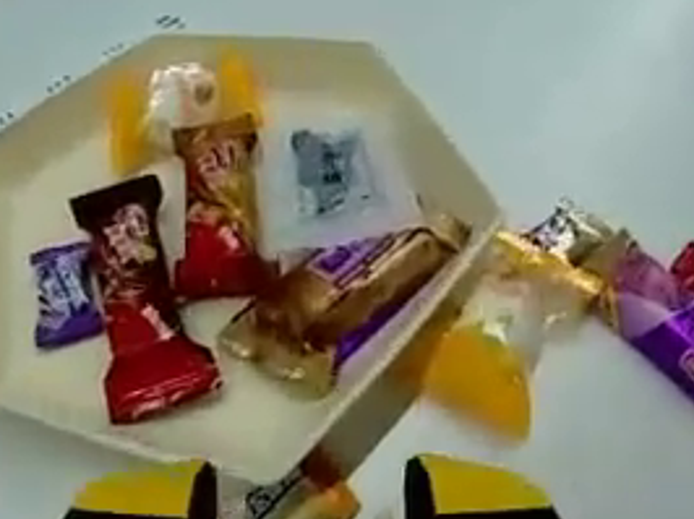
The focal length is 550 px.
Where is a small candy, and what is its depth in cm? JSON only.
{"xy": [157, 366], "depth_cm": 16.5}
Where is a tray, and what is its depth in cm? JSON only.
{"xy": [48, 157], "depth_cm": 24.0}
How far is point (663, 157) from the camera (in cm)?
23.4
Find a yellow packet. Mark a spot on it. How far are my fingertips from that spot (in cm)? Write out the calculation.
Where the fingertips would meet: pixel (294, 431), depth ~ 12.4 cm
Yellow packet: pixel (186, 92), depth ~ 23.8 cm
Forward = object depth - fingertip depth = 23.8 - 12.4 = 11.4 cm
Right of the fingertips ~ -5.1 cm
Down from the fingertips ~ -10.7 cm
Distance = sqrt(forward**2 + right**2 + down**2) = sqrt(11.4**2 + (-5.1)**2 + (-10.7)**2) = 16.4 cm
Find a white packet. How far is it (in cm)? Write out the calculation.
Pixel: (332, 168)
Edges: (258, 192), (404, 161)
Apparent size = sqrt((404 - 258)**2 + (192 - 161)**2) = 149 px
Physical size ~ 5.9 cm
Distance from the camera = focal length * physical size / apparent size = 550 * 5.9 / 149 = 21.8 cm
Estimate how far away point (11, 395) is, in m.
0.161
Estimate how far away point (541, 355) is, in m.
0.171
